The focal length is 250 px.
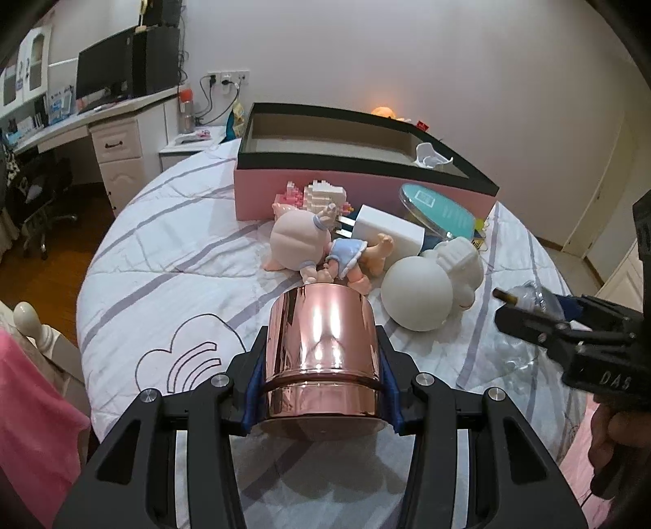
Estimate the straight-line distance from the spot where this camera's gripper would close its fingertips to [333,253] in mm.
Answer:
52

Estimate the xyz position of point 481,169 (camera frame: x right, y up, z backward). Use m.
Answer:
(1.151, 0.699, -1.413)

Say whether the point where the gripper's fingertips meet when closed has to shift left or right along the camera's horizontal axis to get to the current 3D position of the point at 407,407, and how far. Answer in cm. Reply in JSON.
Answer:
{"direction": "right", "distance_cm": 2.8}

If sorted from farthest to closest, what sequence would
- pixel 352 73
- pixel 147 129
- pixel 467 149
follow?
pixel 467 149
pixel 352 73
pixel 147 129

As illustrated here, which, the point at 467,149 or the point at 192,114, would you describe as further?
the point at 467,149

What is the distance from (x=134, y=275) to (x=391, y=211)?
0.218m

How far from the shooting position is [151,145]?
0.848 m

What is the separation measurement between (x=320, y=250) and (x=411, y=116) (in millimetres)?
1469

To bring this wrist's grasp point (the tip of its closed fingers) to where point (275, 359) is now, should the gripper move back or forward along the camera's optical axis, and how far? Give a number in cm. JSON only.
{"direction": "back", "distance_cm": 4.8}

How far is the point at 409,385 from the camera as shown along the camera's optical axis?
74 mm

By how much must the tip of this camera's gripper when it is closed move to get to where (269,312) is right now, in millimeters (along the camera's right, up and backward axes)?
(-28, 9, -8)

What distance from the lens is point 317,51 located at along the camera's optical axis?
94.1cm

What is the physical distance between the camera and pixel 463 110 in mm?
1133

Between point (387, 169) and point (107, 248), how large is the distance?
240mm

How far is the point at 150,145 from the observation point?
0.844 metres

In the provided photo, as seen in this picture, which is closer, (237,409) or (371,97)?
(237,409)

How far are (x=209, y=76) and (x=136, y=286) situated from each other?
1.425 m

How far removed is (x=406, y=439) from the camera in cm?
9.6

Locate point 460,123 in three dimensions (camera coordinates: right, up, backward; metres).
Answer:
(0.884, 0.902, -1.205)

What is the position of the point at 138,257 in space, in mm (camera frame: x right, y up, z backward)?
(-131, 7, -147)

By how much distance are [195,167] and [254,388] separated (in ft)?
0.880

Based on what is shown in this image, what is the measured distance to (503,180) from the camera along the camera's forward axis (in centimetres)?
145.8

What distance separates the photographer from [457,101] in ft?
3.606

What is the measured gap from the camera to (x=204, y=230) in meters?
0.178

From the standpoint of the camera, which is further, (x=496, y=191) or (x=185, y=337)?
(x=496, y=191)

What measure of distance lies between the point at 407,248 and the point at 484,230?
0.582 ft

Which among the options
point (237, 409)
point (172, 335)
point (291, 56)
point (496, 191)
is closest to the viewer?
point (237, 409)
